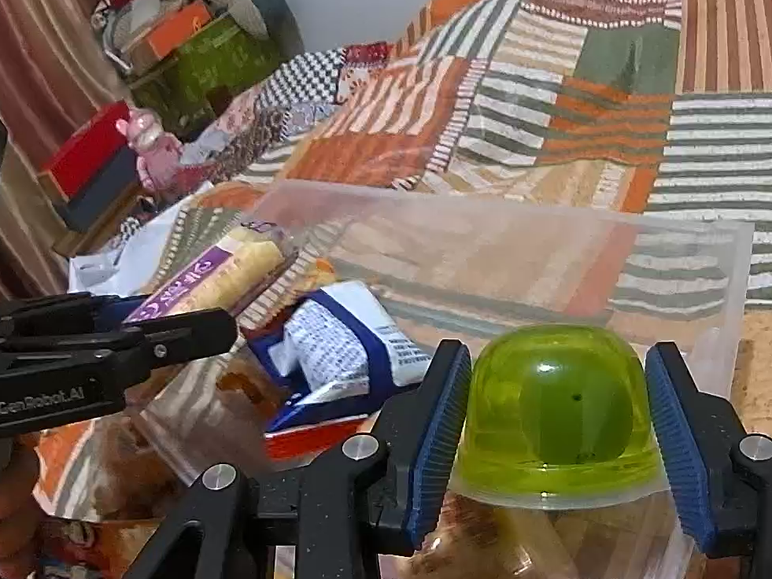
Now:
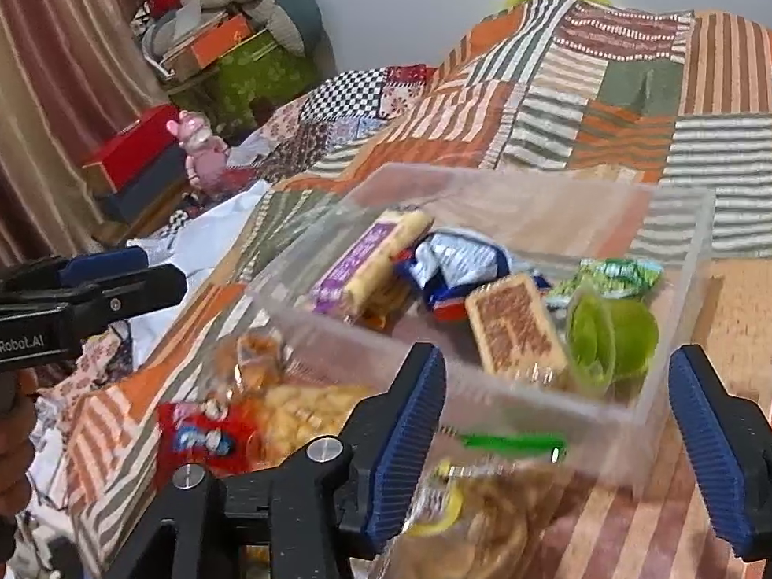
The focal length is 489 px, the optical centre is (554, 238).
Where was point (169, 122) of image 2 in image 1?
[118, 121]
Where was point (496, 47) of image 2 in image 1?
[454, 17]
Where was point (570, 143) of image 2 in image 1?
[541, 131]
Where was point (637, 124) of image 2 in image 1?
[625, 105]
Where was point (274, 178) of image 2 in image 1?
[221, 179]
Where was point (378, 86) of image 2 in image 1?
[335, 69]
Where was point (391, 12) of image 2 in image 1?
out of view
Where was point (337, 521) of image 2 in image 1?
on the gripper
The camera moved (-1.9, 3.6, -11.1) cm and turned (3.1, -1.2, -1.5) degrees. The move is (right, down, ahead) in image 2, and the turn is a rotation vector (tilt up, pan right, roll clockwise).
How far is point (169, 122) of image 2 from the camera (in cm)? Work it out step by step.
In image 1: (118, 121)
Lens distortion: too large to triangulate
Estimated depth ≈ 89.2 cm
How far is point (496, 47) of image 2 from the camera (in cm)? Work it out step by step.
In image 1: (454, 17)
Lens distortion: too large to triangulate
Estimated depth ≈ 67.5 cm
